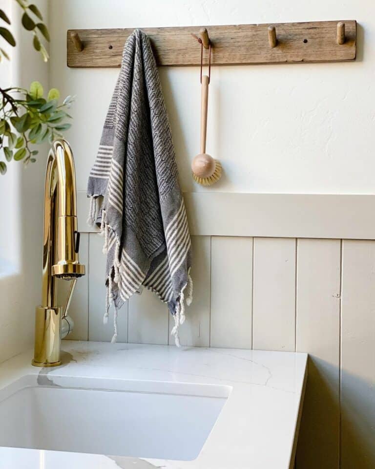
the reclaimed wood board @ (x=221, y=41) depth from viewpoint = 190 cm.
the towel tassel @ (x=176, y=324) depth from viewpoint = 187 cm.
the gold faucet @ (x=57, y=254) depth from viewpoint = 164 cm.
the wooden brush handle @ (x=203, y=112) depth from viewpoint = 188 cm.
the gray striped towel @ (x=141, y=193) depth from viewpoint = 188 cm.
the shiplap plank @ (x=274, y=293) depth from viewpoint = 190 cm.
